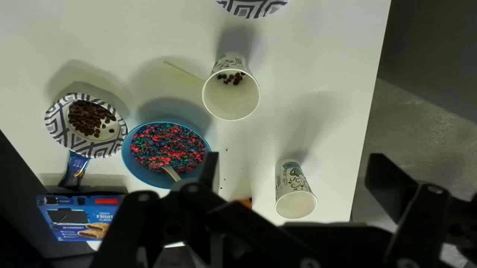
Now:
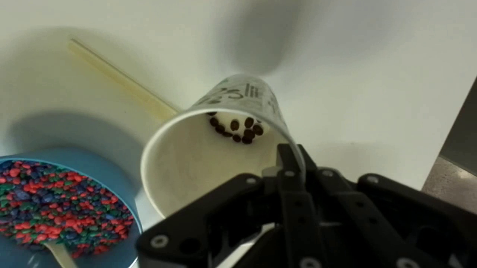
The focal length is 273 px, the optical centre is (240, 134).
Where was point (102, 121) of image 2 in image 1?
[182, 100]
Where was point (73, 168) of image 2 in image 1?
[175, 123]
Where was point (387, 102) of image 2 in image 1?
[333, 66]
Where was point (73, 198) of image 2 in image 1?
[174, 142]
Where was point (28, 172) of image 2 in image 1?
[153, 130]
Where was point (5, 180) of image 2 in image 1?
[143, 135]
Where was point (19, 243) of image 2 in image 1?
[150, 168]
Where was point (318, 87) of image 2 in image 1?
[292, 64]
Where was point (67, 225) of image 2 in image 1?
[173, 155]
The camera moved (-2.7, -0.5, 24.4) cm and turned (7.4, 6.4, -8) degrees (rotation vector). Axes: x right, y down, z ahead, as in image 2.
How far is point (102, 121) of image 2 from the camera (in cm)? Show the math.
Same point in image 1: (182, 100)
Lens distortion: small
With the camera's turn undone = (182, 100) rotated by (-7.4, -6.4, 8) degrees = (153, 125)
Parallax in x = 153 - 102 = 51 px
Pixels from centre = 153 - 240 = -87 px
Depth = (focal length * move right - pixels from centre * move ahead) / parallax = (273 * (-2.7) - (-87) * 24.4) / 51 = (-737.1 - (-2122.8)) / 51 = 1385.7 / 51 = 27.2 cm
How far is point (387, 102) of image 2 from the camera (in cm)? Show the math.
Same point in image 1: (333, 66)
Lens distortion: small
With the camera's turn undone = (333, 66) rotated by (-7.4, -6.4, 8) degrees = (304, 115)
Parallax in x = 304 - 387 = -83 px
Pixels from centre = 304 - 240 = 64 px
Depth = (focal length * move right - pixels from centre * move ahead) / parallax = (273 * (-2.7) - 64 * 24.4) / (-83) = (-737.1 - 1561.6) / (-83) = -2298.7 / (-83) = 27.7 cm
